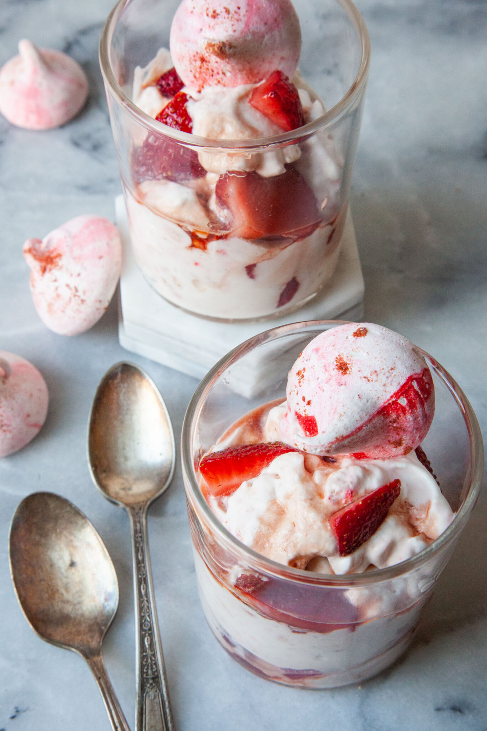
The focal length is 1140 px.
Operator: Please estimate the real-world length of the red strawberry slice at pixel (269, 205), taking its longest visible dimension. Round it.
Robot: 0.04 m
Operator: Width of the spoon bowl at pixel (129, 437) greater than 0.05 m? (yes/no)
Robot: no
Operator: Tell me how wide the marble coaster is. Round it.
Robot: 0.09 m
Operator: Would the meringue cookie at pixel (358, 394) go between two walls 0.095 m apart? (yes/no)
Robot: yes
